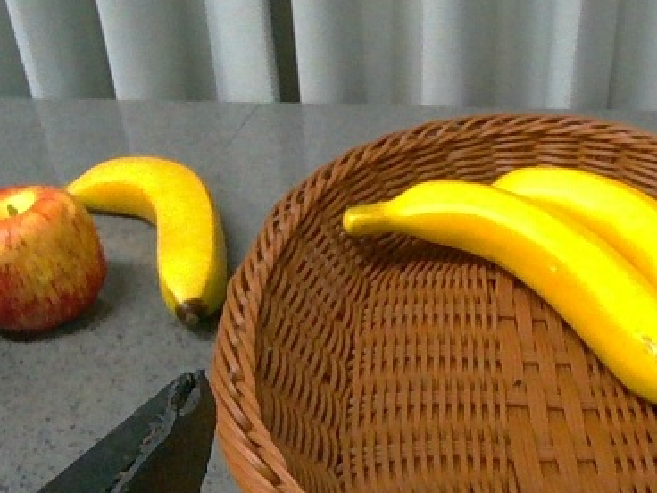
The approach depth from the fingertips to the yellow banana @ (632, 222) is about 0.24 m.
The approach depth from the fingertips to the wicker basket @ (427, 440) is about 0.13 m.
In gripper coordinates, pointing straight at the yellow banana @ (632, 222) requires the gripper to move down.
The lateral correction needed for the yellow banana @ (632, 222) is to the right.
